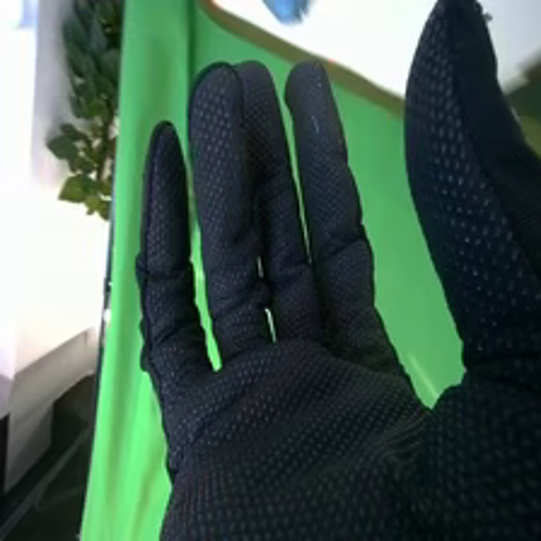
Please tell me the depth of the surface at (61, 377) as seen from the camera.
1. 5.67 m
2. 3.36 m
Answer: 2. 3.36 m
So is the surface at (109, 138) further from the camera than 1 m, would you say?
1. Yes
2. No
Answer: 1. Yes
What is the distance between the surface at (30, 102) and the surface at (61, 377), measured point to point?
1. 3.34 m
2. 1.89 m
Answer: 2. 1.89 m
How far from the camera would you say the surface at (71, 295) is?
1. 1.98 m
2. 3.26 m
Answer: 2. 3.26 m
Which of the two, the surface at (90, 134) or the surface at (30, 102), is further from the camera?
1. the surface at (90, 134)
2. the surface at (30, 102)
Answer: 1. the surface at (90, 134)
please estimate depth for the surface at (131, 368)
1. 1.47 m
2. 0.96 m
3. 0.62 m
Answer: 2. 0.96 m
